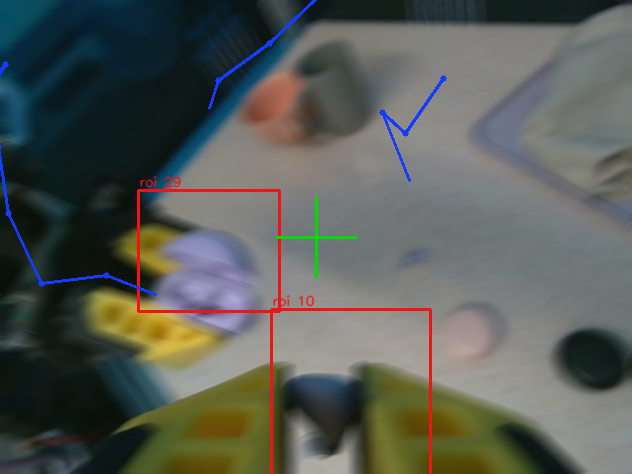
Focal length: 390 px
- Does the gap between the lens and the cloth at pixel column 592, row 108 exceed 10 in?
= yep
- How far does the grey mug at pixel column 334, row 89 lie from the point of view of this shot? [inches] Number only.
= 20.5
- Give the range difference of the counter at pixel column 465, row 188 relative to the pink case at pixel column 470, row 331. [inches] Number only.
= 4.1
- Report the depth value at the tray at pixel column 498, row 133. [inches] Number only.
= 18.7
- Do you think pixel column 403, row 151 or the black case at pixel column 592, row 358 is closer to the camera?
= black case at pixel column 592, row 358
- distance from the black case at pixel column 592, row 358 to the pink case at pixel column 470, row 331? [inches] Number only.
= 3.7
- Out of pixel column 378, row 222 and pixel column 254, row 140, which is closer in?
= pixel column 378, row 222
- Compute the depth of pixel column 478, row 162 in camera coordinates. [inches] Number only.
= 18.5
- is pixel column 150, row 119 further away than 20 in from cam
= yep
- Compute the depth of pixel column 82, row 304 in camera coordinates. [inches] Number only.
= 7.2
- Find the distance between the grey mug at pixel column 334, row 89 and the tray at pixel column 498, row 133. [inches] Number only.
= 8.6
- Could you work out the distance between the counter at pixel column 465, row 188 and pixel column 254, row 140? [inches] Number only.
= 15.4
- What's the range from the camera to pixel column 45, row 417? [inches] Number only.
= 16.9
